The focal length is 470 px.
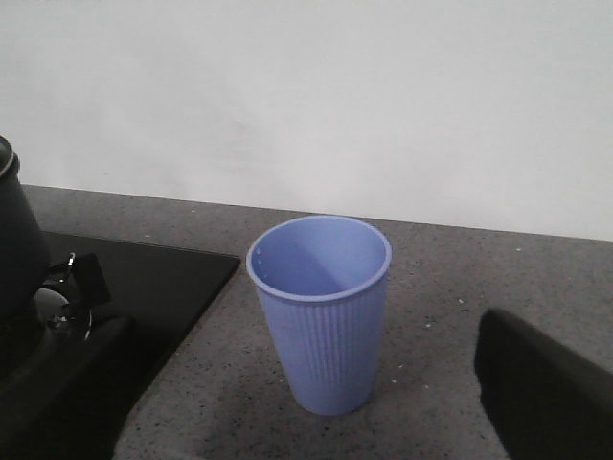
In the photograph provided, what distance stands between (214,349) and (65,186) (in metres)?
0.405

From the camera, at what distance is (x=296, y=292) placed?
1.008 feet

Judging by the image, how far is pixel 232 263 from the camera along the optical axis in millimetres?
440

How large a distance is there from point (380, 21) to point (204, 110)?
0.684 feet

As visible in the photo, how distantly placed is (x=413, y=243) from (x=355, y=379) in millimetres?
201

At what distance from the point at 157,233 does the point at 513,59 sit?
38.5 centimetres

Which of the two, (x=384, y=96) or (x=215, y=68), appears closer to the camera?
(x=384, y=96)

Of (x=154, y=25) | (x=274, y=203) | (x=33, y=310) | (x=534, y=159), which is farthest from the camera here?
(x=274, y=203)

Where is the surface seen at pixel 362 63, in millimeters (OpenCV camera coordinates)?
(48, -143, 430)

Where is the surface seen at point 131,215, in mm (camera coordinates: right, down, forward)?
(-210, -6, 555)

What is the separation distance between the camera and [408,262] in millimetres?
429

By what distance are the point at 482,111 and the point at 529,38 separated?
0.218ft

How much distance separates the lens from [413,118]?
440mm

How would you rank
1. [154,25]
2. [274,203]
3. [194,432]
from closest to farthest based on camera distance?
1. [194,432]
2. [154,25]
3. [274,203]

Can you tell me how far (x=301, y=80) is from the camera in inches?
17.98

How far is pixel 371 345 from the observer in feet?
0.896

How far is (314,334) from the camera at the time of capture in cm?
24.8

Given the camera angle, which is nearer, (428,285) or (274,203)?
(428,285)

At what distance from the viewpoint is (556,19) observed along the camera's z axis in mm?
362

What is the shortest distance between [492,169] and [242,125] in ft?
0.839

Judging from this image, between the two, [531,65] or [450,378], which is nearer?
[450,378]

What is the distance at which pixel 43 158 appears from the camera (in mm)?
621

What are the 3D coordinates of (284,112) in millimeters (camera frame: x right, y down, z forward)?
(-26, -110, 479)
